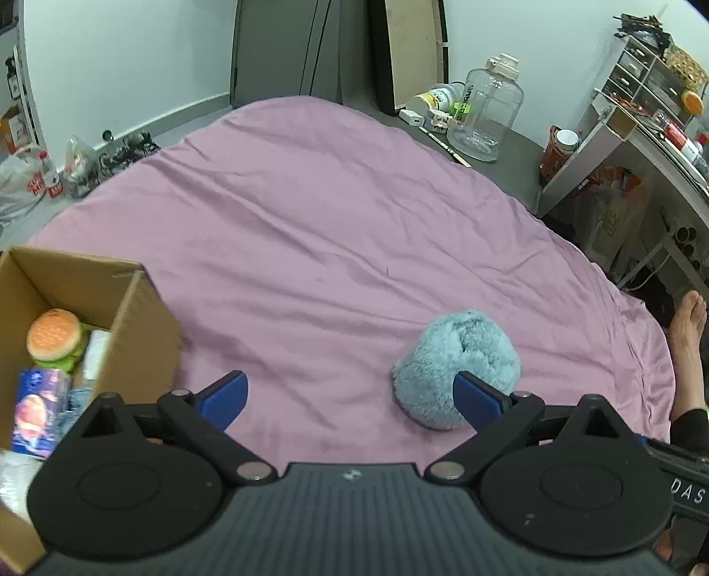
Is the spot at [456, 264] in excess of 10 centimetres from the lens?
yes
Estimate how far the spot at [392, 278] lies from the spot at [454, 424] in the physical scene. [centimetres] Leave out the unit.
15.5
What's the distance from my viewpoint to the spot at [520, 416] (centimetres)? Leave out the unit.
7.7
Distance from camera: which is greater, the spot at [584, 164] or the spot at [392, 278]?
spot at [584, 164]
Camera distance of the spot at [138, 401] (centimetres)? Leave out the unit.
15.5
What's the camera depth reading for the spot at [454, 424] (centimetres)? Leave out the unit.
20.6
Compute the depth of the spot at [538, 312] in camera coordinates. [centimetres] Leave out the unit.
32.8
